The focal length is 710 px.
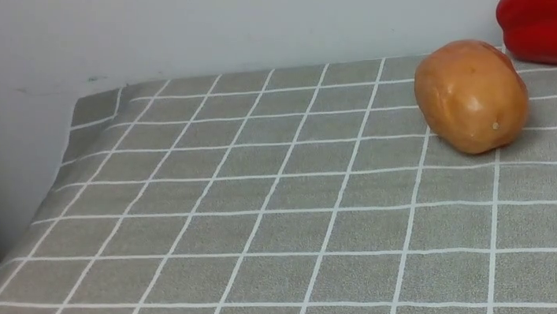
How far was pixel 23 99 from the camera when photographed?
2.281 feet

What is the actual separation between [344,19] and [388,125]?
0.129 m

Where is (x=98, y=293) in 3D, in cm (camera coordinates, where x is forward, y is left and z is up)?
(40.7, 9.9, -7.6)

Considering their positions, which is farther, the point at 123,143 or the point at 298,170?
the point at 123,143

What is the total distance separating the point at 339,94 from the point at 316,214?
0.147 meters

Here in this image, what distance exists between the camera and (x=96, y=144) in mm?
562

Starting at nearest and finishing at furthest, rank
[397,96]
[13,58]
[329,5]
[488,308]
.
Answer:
1. [488,308]
2. [397,96]
3. [329,5]
4. [13,58]

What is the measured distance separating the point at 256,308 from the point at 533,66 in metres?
0.276

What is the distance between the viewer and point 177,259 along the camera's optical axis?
414 mm

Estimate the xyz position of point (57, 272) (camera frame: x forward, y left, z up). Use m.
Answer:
(0.432, 0.127, -0.068)

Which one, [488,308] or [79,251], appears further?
[79,251]

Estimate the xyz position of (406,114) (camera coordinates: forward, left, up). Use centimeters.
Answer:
(48.9, -8.9, 3.0)

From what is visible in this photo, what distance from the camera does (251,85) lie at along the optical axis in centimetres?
58.8

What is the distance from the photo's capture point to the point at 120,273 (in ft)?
1.369

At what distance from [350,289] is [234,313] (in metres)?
0.060

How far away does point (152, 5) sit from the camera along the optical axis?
1.991 feet

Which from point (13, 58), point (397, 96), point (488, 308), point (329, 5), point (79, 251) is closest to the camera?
point (488, 308)

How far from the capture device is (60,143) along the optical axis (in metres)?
0.719

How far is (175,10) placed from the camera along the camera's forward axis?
604mm

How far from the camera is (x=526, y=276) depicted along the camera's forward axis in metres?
0.332

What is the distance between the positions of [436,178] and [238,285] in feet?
0.435

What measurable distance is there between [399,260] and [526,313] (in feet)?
0.246

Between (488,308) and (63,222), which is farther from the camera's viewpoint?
(63,222)
